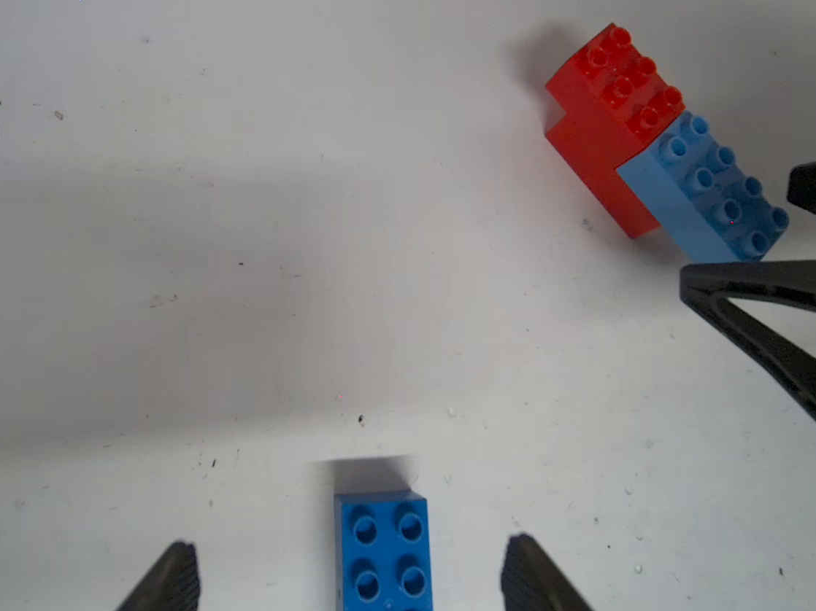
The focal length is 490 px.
[INFO] the studs-up blue brick near 686,179 z distance from camera: 205 millimetres.
[INFO] L/R of the studs-up blue brick near 686,179 w.r.t. gripper: Right.
[INFO] EE-frame vertical error the studs-up blue brick near 686,179: 31 millimetres up.
